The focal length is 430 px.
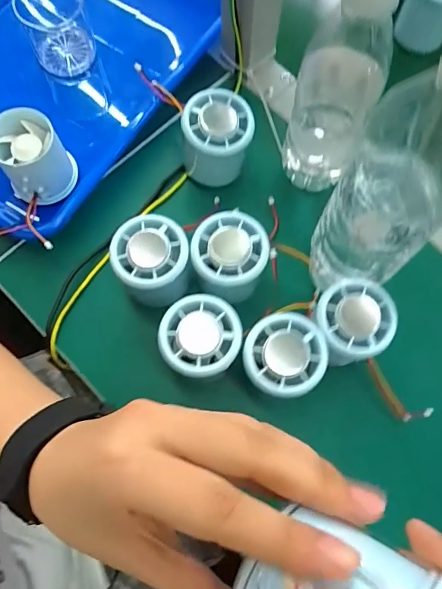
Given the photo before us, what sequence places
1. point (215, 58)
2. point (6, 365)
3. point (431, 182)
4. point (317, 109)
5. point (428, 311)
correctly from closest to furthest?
point (431, 182), point (6, 365), point (317, 109), point (428, 311), point (215, 58)

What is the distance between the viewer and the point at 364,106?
0.343 m

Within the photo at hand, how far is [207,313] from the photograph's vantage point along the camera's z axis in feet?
0.992

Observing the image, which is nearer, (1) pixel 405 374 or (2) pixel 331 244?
(2) pixel 331 244

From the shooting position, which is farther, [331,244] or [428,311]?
[428,311]

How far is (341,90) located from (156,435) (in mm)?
307

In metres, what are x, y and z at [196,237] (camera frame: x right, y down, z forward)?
(-0.018, -0.040, 0.320)

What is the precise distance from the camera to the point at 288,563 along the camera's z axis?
0.130 meters

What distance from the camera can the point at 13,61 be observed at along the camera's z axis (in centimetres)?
45.1

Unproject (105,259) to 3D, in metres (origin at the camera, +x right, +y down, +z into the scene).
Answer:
(-0.100, -0.029, 0.378)

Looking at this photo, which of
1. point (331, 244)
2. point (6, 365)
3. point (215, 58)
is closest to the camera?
point (6, 365)

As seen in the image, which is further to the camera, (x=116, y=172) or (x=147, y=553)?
(x=116, y=172)

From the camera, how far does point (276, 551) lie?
13.1 cm

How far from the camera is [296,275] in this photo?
38.7 cm

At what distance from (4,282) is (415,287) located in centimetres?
36.6

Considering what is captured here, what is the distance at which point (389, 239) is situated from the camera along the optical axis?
297 millimetres

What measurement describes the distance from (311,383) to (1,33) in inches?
17.61

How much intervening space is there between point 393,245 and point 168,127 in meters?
0.241

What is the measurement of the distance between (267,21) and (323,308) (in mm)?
257

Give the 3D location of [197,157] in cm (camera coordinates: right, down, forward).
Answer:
(-2.0, -11.9, 39.2)

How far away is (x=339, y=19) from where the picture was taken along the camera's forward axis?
10.62 inches

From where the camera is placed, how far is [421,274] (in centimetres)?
39.4

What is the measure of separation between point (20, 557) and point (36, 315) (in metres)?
0.207
